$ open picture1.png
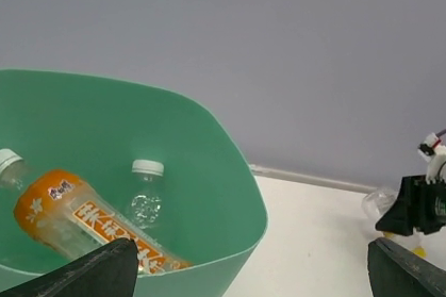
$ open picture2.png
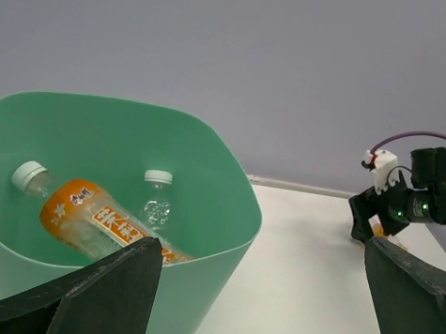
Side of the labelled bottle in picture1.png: left.
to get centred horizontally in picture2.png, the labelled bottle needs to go right.
